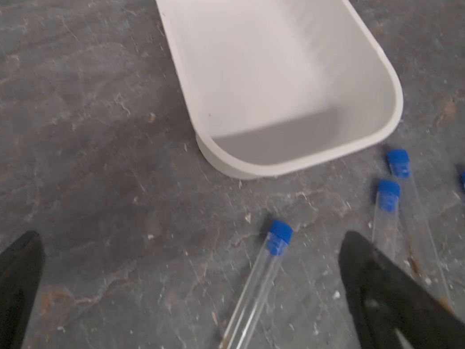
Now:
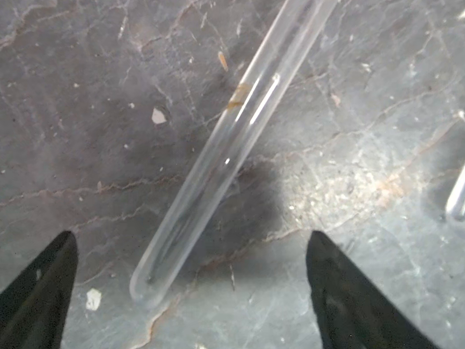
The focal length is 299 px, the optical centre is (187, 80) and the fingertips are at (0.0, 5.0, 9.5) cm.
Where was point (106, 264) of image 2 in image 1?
out of view
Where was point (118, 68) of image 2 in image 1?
[157, 321]
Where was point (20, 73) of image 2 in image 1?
[100, 322]
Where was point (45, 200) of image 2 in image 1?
out of view
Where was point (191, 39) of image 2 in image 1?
[198, 304]
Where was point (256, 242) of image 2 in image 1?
out of view
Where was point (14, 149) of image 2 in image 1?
out of view
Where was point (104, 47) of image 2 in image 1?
[150, 306]
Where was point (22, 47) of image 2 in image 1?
[104, 304]
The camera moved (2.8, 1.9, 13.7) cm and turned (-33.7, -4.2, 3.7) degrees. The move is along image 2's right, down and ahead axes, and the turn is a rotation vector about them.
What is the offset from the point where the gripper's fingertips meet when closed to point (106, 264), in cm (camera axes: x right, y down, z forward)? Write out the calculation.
In image 1: out of view, so can't triangulate
Depth by eye: about 11.4 cm
Right of the camera: about -3.1 cm
Down from the camera: about 6.6 cm
From the fingertips = (right, down, depth) - fingertips = (-3.1, 6.6, 11.4) - (0.0, 5.0, 9.5) = (-3.1, 1.6, 1.9) cm
Between the fingers? no
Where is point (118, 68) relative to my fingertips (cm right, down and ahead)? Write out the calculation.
In image 1: (157, 321)
Lens distortion: small
With the camera's turn undone = (157, 321) rotated by (33.7, 4.2, -3.7) degrees = (191, 107)
Shift in x = 191 - 118 = 73 px
Pixels from centre = 191 - 187 = 4 px
Depth = (focal length * move right - pixels from centre * move ahead) / shift = (299 * 2.8 - 4 * 13.7) / 73 = (837.2 - 54.8) / 73 = 782.4 / 73 = 10.7 cm
Right of the camera = (x - centre x) * depth / focal length = (118 - 187) * 10.7 / 299 = -2.5 cm
Down from the camera = (y - centre y) * depth / focal length = (68 - 80) * 10.7 / 299 = -0.4 cm
From the fingertips = (right, down, depth) - fingertips = (-2.5, -0.4, 10.7) - (0.0, 5.0, 9.5) = (-2.5, -5.4, 1.2) cm
Between the fingers? no
